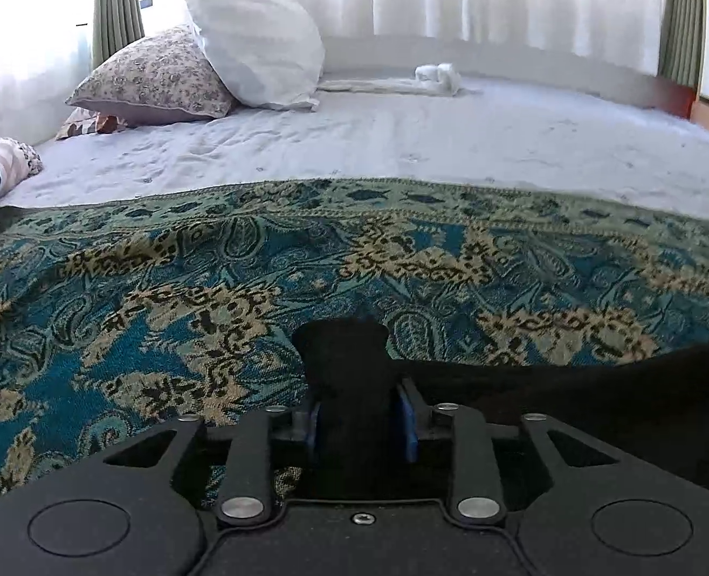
- Does the spot at <242, 39> fall at a range of less than 300mm from the camera?
- Nope
- Does the spot at <589, 2> fall at a range of less than 400mm from the camera?
- Nope
- Distance from camera to the spot at <95, 313> minus distance to the spot at <49, 409>: what is it, in mm? No need to be exact. Answer in a sentence.
- Compared with the spot at <49, 409>, the spot at <95, 313> is farther from the lens by 66mm.
- What's the z-distance of the spot at <590, 214> from the camera, in mm? No need to be exact. Answer in a sentence.
- The estimated depth of the spot at <590, 214> from the camera is 338mm.
- Find the depth of the spot at <68, 63>. In mm, please. No need to be exact. Answer in a sentence.
- The z-distance from the camera to the spot at <68, 63> is 1044mm.
- Less than 400mm between the lens and the spot at <585, 264>?
- Yep
